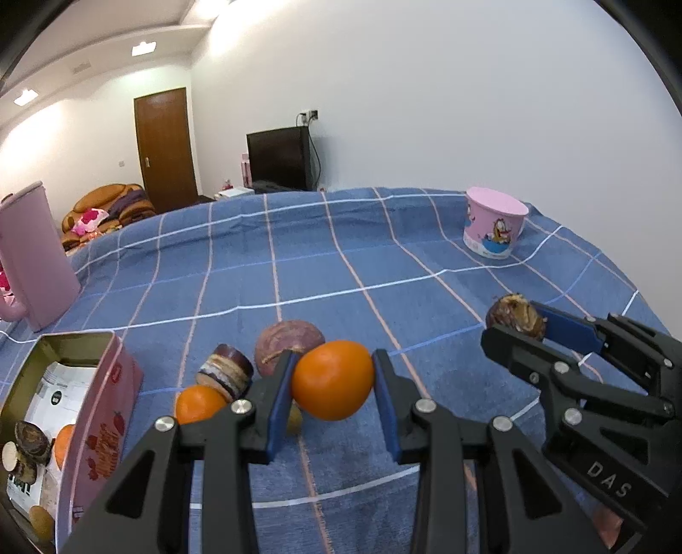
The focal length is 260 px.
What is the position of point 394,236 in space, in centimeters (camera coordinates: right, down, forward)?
(9.2, -8.4, 38.4)

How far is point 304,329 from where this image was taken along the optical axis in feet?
0.540

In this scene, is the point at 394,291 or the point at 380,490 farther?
the point at 394,291

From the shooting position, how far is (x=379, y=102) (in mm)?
1047

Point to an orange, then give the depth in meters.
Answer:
[333, 378], 0.099 meters

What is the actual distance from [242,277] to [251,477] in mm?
232

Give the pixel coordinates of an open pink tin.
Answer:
(92, 409)

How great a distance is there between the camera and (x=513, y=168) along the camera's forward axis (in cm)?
71.7

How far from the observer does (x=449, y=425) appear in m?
0.066

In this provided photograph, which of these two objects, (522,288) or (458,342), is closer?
(458,342)

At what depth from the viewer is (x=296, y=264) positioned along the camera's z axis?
324mm

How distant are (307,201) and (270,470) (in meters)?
0.349

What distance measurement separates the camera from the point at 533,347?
8.8 cm

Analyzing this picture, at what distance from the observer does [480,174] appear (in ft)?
2.769

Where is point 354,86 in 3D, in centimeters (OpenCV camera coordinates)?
(11.2, -111.3, 108.9)

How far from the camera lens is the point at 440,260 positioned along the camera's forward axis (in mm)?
324

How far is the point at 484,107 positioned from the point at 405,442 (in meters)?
1.122

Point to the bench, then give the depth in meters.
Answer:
(384, 264), 0.318 meters

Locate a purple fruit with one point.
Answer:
(281, 343)

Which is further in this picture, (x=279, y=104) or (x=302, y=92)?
(x=279, y=104)

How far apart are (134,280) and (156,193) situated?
4.162 metres
